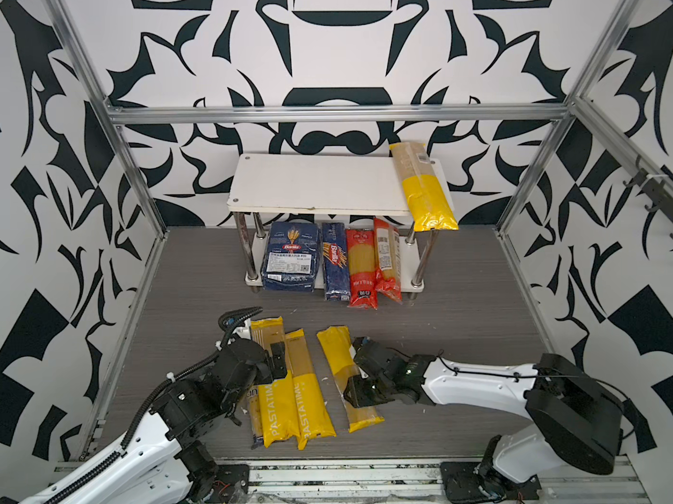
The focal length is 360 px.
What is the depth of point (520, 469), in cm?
60.1
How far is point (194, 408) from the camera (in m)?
0.515
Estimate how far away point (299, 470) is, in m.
0.781
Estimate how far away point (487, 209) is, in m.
1.210
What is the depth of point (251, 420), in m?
0.814
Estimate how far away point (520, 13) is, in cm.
78.1
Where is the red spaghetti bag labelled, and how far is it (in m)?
(386, 241), 1.053 m
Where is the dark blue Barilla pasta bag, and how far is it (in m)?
(290, 248), 0.996 m
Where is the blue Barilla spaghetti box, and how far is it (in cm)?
(334, 239), 106.6 cm
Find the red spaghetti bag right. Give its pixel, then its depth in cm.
(362, 266), 101.6 cm
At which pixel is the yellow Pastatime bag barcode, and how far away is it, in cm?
(428, 201), 77.2 cm
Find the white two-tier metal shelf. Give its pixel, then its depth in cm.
(256, 202), 80.4 cm
